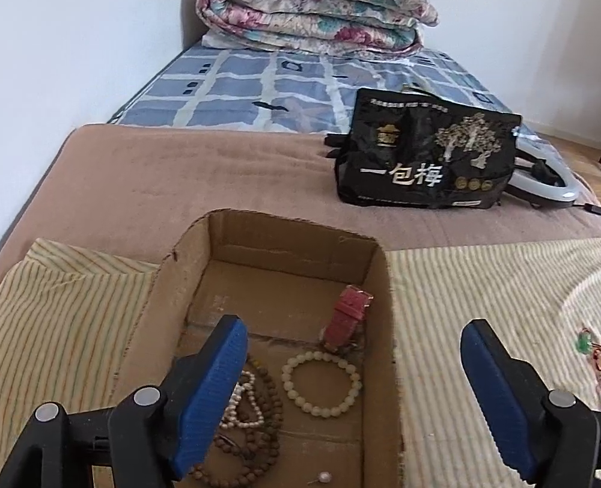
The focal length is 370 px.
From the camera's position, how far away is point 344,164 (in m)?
0.452

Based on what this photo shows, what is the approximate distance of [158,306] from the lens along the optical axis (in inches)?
10.38

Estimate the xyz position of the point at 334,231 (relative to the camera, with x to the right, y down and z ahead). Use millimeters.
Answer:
(30, -11, 327)

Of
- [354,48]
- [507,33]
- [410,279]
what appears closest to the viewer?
[410,279]

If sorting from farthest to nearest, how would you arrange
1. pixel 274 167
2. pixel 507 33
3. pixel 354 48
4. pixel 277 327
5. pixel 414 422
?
pixel 507 33, pixel 354 48, pixel 274 167, pixel 277 327, pixel 414 422

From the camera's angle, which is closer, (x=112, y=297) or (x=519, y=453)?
(x=519, y=453)

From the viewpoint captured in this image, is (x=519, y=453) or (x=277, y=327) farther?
(x=277, y=327)

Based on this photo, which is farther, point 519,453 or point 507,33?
point 507,33

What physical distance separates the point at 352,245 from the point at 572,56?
6.500ft

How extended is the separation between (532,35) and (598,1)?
49.8cm

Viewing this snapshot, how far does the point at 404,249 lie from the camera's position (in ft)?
1.352

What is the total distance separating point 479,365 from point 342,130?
60.1cm

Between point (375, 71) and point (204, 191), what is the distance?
75.9 centimetres

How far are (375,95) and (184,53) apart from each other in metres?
0.838

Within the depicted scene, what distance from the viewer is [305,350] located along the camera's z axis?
0.300 metres

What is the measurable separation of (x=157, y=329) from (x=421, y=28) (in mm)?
1163

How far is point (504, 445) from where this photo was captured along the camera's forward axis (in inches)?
2.76

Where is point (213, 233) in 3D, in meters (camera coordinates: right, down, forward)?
(-0.082, -0.009, 0.344)

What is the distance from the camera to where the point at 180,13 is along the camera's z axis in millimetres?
901

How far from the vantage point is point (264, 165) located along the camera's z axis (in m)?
0.514

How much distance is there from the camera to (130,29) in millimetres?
634

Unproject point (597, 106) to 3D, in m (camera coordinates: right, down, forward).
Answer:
(1.723, -0.810, 1.548)

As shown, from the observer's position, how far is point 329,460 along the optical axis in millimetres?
233
